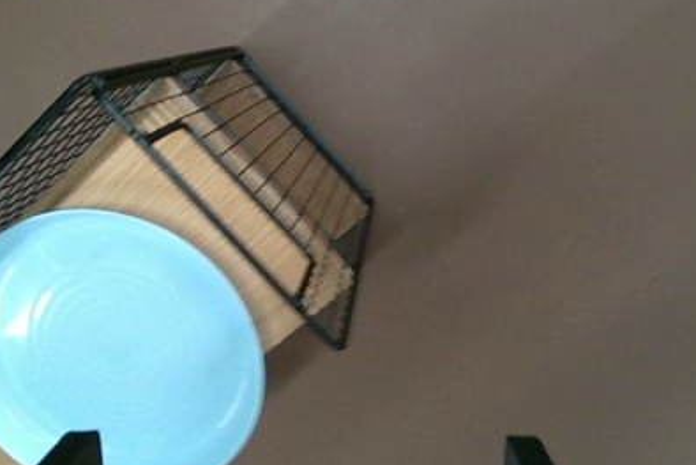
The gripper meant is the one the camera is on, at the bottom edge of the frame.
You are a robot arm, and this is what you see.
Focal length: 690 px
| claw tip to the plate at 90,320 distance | 0.251 metres |
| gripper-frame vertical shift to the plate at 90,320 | down: 0.029 metres |
